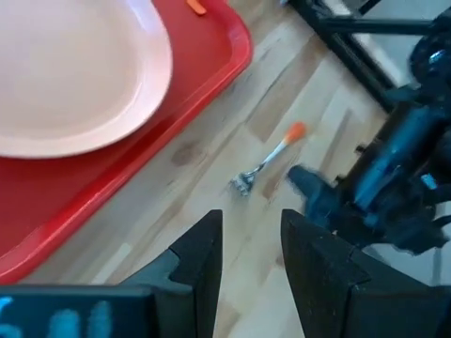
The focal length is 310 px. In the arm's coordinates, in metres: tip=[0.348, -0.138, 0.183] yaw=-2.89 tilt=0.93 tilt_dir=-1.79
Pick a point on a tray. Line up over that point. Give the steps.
Tray: at (9, 206)
Where the gripper would land: (121, 278)
Error right in the picture ≈ -0.093 m
Error up in the picture ≈ 0.047 m
Picture right, in the arm's axes = (cos(yaw), sin(yaw)) = (cos(-2.89), sin(-2.89)) = (-0.969, -0.249)
Picture up, in the arm's axes = (-sin(yaw), cos(yaw)) = (0.249, -0.969)
Move = error right × picture right + error up × picture up = -0.093 × (-0.969, -0.249) + 0.047 × (0.249, -0.969) = (0.102, -0.022) m
Goal = tip + move = (0.348, -0.138) + (0.102, -0.022) = (0.450, -0.160) m
Distance to move = √(0.102² + (-0.022)²) = 0.104 m
Already lined up (within 0.02 m)? 0.104 ≥ 0.02, so no
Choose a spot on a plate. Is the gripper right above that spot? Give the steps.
Plate: at (49, 69)
Where the gripper would land: (121, 278)
Error right in the picture ≈ -0.097 m
Error up in the picture ≈ 0.178 m
Picture right, in the arm's axes = (cos(yaw), sin(yaw)) = (cos(-2.89), sin(-2.89)) = (-0.969, -0.249)
Picture up, in the arm's axes = (-sin(yaw), cos(yaw)) = (0.249, -0.969)
Move = error right × picture right + error up × picture up = -0.097 × (-0.969, -0.249) + 0.178 × (0.249, -0.969) = (0.138, -0.148) m
Goal = tip + move = (0.348, -0.138) + (0.138, -0.148) = (0.486, -0.286) m
Distance to move = √(0.138² + (-0.148)²) = 0.202 m
Lined up (within 0.02 m)? 0.202 ≥ 0.02, so no
